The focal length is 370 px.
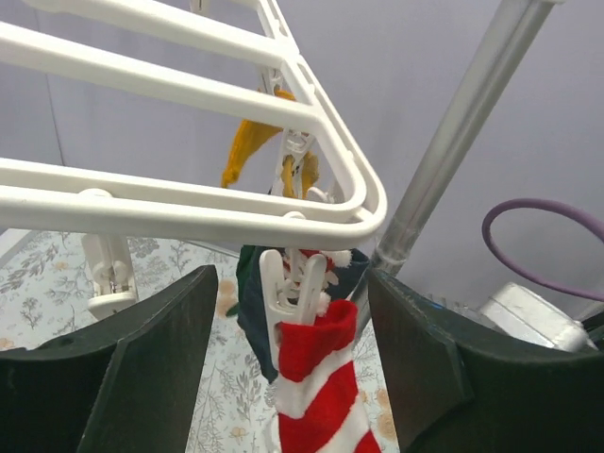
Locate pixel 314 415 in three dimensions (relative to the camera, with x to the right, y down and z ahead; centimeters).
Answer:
(0.9, 8.4, 16.7)

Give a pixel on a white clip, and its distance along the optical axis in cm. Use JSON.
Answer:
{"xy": [310, 289], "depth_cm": 17.4}

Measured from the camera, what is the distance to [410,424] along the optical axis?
96 millimetres

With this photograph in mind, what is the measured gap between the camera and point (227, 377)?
1.725 feet

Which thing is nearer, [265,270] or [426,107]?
[265,270]

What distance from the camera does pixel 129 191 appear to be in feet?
0.407

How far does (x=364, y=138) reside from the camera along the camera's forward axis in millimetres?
549

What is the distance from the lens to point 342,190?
186 millimetres

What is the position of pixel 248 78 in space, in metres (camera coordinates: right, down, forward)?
(-0.065, -0.215, 0.525)

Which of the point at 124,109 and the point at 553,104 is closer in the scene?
the point at 553,104

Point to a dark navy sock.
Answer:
(253,302)

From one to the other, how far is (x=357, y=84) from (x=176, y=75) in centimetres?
36.7

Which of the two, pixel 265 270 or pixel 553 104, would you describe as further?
pixel 553 104

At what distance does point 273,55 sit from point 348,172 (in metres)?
0.130

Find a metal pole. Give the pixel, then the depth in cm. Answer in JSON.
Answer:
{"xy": [462, 123], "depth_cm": 18.6}

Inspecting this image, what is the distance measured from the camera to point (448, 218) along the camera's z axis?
2.023ft

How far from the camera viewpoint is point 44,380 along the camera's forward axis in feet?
0.159

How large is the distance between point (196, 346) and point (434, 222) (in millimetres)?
575

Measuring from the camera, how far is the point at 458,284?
0.718 metres
